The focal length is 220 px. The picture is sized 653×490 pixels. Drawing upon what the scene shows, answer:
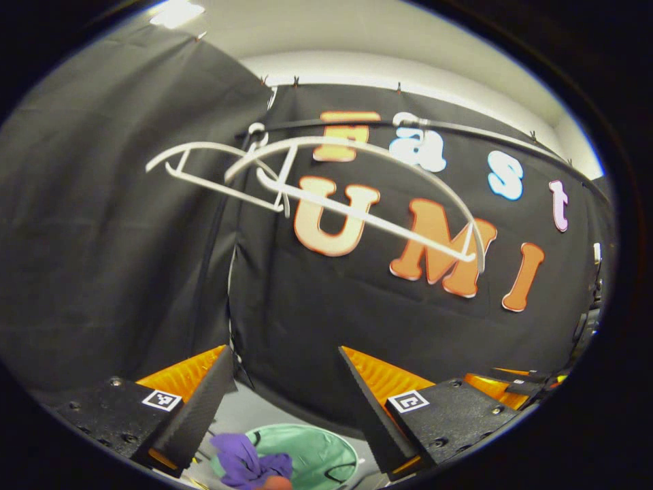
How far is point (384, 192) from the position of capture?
0.732m

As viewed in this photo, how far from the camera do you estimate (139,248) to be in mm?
575

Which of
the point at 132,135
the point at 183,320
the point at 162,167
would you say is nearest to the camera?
the point at 132,135

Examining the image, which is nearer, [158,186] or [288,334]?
[158,186]

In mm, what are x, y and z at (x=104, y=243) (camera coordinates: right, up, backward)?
(-721, 9, -435)

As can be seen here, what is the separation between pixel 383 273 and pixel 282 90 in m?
1.206

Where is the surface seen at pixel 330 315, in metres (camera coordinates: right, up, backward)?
(0.025, -0.311, -0.813)

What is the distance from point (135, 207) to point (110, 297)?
0.398 meters

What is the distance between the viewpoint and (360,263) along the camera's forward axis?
786 millimetres

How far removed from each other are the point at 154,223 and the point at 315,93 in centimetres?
103.4

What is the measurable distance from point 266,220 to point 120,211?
626 mm

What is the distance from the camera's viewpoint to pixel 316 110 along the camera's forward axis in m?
0.865

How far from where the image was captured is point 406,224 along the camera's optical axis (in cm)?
70.2

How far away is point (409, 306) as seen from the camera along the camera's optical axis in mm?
718

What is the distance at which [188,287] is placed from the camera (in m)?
0.831

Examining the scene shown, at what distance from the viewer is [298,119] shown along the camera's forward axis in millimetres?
898

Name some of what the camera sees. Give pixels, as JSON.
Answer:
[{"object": "thin rail", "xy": [466, 129]}, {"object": "hamper", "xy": [323, 452]}]
